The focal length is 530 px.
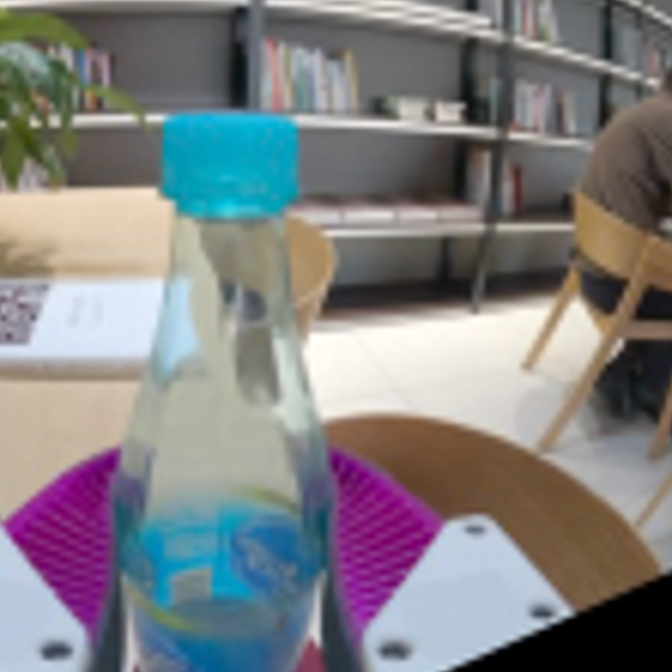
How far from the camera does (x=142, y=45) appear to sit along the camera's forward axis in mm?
1623

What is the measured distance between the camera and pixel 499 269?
2.709m

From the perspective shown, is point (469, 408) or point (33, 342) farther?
point (469, 408)

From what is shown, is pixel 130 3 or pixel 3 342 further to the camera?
pixel 130 3

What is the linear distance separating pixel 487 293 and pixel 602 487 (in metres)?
1.360

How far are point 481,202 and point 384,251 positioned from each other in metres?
0.511

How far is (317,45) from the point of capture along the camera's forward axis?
186.1 cm

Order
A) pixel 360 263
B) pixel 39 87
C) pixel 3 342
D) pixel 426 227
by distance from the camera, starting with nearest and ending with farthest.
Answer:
1. pixel 3 342
2. pixel 39 87
3. pixel 426 227
4. pixel 360 263

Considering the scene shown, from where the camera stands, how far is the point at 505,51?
1.822 m

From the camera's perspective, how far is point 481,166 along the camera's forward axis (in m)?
2.239

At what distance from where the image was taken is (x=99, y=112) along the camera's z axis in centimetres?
152.7

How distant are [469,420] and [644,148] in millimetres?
1019

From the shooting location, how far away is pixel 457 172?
2.391 metres

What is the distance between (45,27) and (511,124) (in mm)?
2060

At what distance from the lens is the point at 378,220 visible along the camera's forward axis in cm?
201.7

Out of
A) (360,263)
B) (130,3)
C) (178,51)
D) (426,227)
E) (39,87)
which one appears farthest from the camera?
(360,263)

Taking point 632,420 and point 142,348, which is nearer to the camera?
point 142,348

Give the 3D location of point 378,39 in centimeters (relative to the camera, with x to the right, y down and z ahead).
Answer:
(22.6, -119.1, 193.5)

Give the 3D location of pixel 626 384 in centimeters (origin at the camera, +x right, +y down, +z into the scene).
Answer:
(105.4, 21.8, 167.0)

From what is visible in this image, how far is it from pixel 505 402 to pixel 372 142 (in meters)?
1.207

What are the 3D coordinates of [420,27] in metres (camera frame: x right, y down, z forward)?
(0.410, -1.226, 1.896)

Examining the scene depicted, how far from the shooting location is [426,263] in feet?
8.487

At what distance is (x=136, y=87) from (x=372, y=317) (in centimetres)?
136.5
